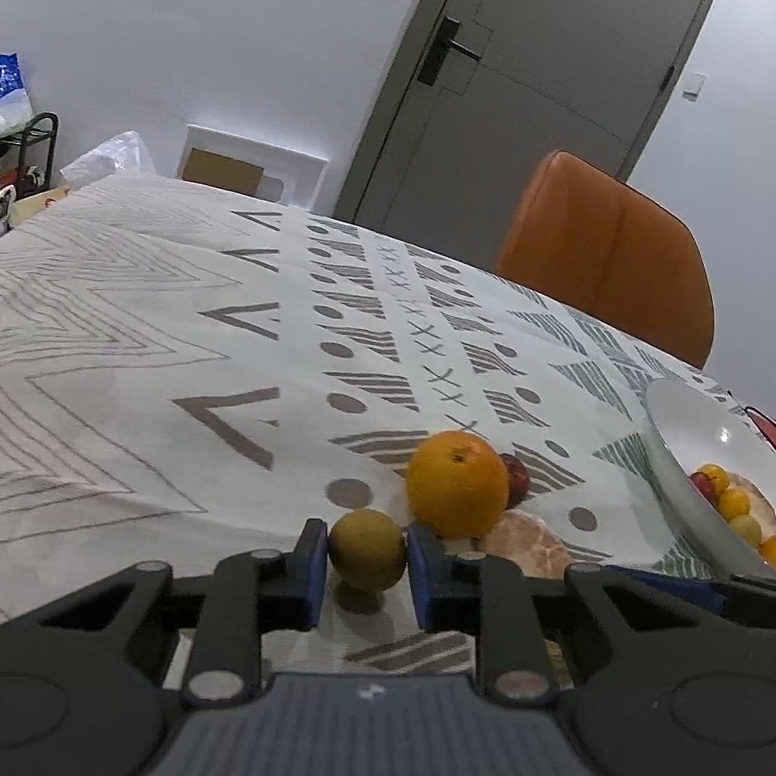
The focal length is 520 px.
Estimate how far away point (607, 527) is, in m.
0.248
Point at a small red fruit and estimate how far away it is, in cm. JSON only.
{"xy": [517, 477], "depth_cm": 22.3}
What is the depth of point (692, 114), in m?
1.234
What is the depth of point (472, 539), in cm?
20.3
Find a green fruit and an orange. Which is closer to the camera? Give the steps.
Green fruit: pixel (366, 540), depth ≈ 13.7 cm
Orange: pixel (455, 477), depth ≈ 19.1 cm
Compare the depths: 13.7 < 19.1
Closer to the camera: green fruit
